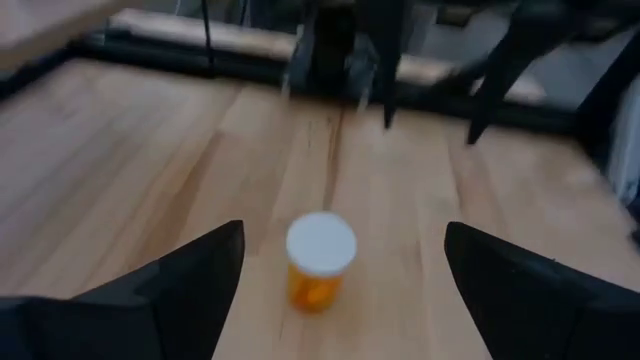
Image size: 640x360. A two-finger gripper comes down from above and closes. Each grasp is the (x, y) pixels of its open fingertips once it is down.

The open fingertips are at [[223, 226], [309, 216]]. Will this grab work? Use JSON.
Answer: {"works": false, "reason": "misses"}

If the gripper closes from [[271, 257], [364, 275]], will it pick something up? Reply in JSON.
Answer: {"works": true}

